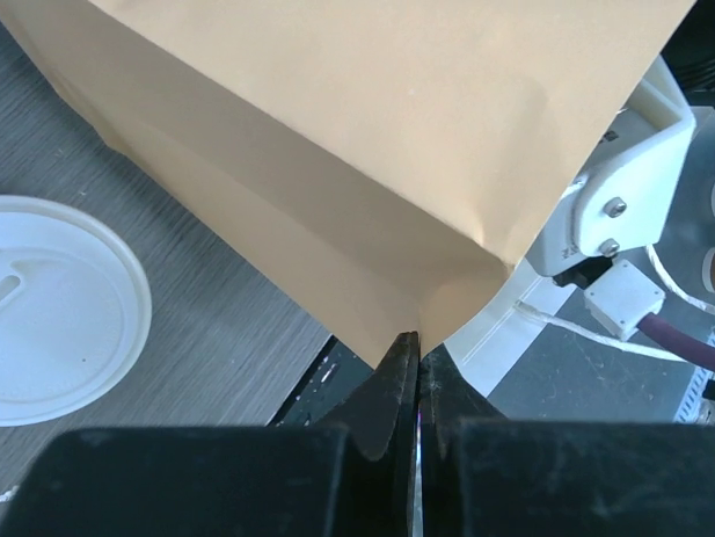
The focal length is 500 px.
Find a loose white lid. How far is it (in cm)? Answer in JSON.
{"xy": [27, 307], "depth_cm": 18.7}
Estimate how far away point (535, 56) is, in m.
0.10
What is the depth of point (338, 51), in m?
0.11
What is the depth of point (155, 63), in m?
0.13
